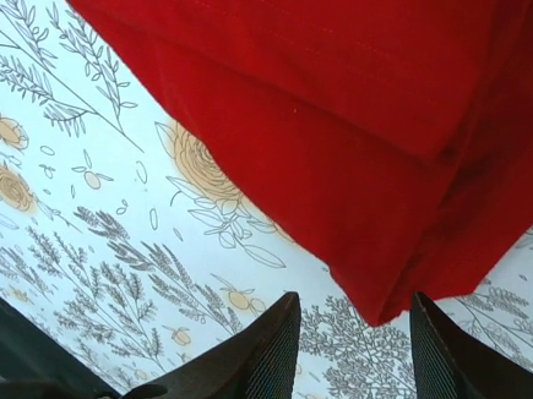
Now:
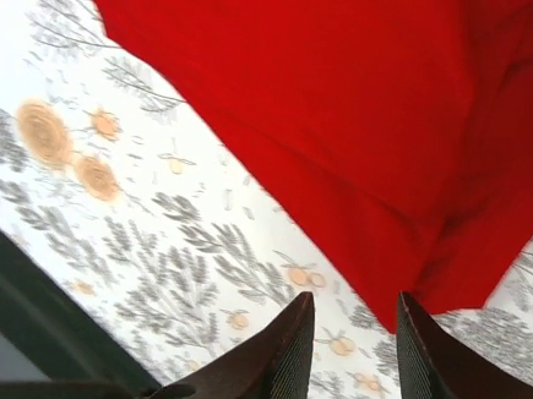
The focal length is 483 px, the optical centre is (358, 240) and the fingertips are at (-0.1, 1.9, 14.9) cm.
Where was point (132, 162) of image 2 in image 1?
[46, 173]
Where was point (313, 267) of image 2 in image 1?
[252, 292]
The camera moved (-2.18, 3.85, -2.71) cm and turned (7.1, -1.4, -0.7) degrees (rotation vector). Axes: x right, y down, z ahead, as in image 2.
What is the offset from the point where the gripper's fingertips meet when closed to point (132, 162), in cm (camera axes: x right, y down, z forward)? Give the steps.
Match in image 1: (46, 173)
Lens distortion: small
With the camera's turn undone = (46, 173) rotated by (-7.1, 1.4, 0.7) degrees = (66, 230)
Disparity in y = 230 - 162 = 68 px
Pixels from centre = 230 - 240 = -10 px
Depth = (focal length × move down - pixels from centre × move ahead) / disparity = (483 × 3.85 - (-10) × (-2.71)) / 68 = (1859.55 - 27.1) / 68 = 1832.45 / 68 = 26.9 cm
Right of the camera = (x - centre x) × depth / focal length = (132 - 358) × 26.9 / 483 = -12.6 cm
Down from the camera = (y - centre y) × depth / focal length = (162 - 240) × 26.9 / 483 = -4.3 cm
From the fingertips = (right, down, depth) - fingertips = (-12.6, -4.3, 26.9) - (-0.1, 1.9, 14.9) = (-12.5, -6.2, 12.0) cm
Between the fingers? no
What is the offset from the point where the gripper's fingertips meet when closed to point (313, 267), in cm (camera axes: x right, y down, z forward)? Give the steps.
Match in image 1: (252, 292)
Lens distortion: small
With the camera's turn undone = (252, 292) rotated by (-7.1, 1.4, 0.7) degrees = (261, 352)
Disparity in y = 352 - 267 = 85 px
Pixels from centre = 352 - 240 = 112 px
Depth = (focal length × move down - pixels from centre × move ahead) / disparity = (483 × 3.85 - 112 × (-2.71)) / 85 = (1859.55 - (-303.52)) / 85 = 2163.07 / 85 = 25.4 cm
Right of the camera = (x - centre x) × depth / focal length = (313 - 358) × 25.4 / 483 = -2.4 cm
Down from the camera = (y - centre y) × depth / focal length = (267 - 240) × 25.4 / 483 = 1.4 cm
From the fingertips = (right, down, depth) - fingertips = (-2.4, 1.4, 25.4) - (-0.1, 1.9, 14.9) = (-2.3, -0.5, 10.5) cm
Between the fingers? no
